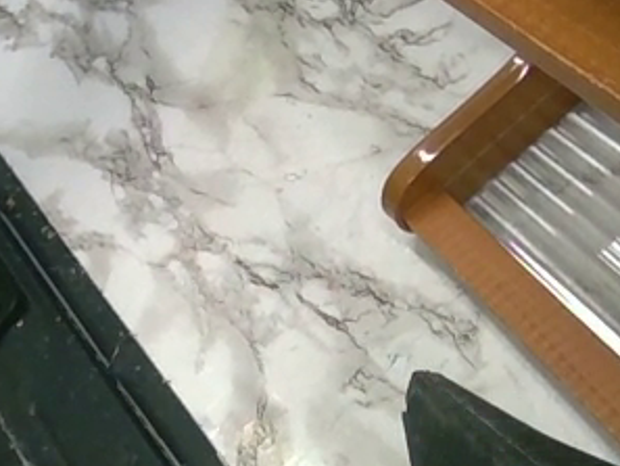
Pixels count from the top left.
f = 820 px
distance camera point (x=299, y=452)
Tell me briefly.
34.9 cm.

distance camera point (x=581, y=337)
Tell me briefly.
29.4 cm.

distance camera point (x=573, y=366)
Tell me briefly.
29.1 cm.

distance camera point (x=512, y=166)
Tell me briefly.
35.8 cm.

